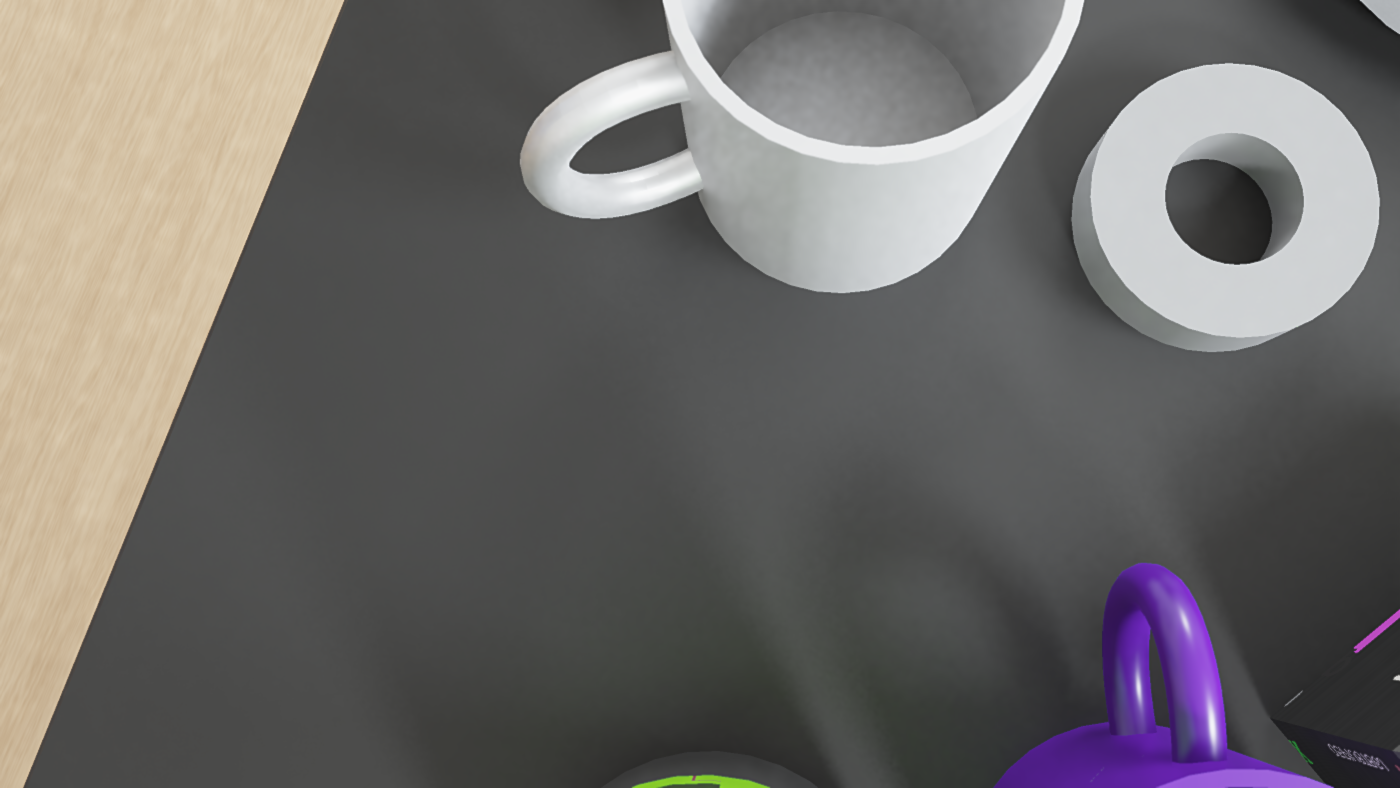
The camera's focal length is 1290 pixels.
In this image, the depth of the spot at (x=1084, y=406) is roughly 31.5 centimetres.
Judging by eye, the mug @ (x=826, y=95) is 32.6 centimetres from the camera.
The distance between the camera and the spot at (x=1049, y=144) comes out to 32.5 centimetres.
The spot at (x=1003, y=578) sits 31.0 centimetres from the camera.
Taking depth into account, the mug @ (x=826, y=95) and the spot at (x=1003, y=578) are 12.8 centimetres apart.
